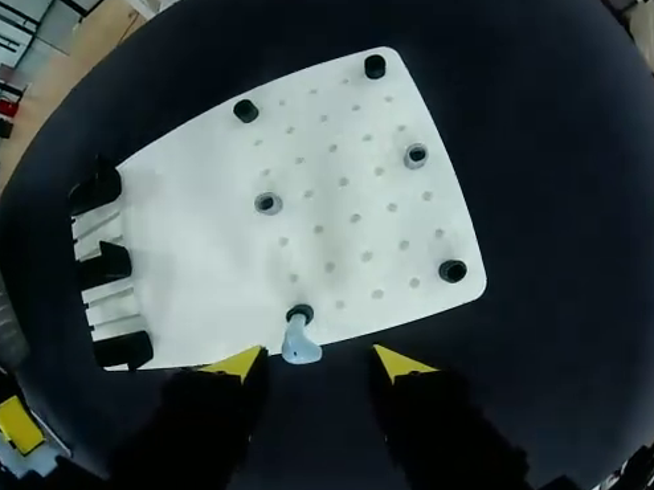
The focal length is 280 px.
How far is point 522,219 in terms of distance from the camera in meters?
0.135

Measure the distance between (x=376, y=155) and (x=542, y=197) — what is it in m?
0.107

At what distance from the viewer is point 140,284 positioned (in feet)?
0.533

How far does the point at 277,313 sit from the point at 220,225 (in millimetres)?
60

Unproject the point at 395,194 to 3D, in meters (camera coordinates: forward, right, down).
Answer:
(0.140, 0.035, -0.026)

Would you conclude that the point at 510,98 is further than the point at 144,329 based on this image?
No

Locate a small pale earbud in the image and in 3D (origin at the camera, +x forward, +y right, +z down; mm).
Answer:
(299, 341), at (115, -12, 41)

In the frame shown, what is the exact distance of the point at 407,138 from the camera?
0.140m

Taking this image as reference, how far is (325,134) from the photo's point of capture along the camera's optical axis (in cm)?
14.7

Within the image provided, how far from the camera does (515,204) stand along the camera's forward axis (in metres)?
0.136

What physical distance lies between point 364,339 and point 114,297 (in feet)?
0.607

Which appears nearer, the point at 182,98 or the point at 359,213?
the point at 359,213

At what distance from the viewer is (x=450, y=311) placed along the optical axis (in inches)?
5.52

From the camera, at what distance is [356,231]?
0.468ft

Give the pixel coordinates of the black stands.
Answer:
[109,262]

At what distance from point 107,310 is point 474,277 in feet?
0.844

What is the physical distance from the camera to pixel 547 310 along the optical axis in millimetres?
131

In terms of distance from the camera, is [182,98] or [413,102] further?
[182,98]

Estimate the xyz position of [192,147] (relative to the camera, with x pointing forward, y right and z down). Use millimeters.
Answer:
(159, -87, -63)
